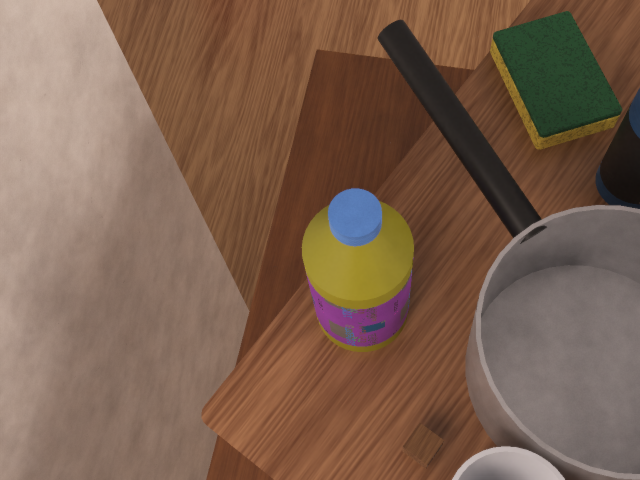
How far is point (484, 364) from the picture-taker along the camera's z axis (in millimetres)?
477

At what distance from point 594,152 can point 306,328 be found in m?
0.268

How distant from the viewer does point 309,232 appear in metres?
0.491

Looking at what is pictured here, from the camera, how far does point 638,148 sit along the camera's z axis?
0.539 metres

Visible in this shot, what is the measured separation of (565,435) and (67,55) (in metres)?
0.498

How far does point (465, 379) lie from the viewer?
0.569 meters

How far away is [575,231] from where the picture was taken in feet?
1.769

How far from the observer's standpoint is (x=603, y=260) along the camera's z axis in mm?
578

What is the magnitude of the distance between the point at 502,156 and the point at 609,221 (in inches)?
5.22

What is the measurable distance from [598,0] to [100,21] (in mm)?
442

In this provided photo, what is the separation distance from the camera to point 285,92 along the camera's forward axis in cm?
180.9

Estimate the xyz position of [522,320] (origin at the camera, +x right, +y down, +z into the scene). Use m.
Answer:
(0.147, 0.058, 0.579)

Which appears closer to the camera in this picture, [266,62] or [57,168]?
[57,168]

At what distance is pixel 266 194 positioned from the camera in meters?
1.709

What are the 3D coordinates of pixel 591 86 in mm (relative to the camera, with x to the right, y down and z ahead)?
(213, -121, 628)

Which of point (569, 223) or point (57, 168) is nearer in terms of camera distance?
point (569, 223)

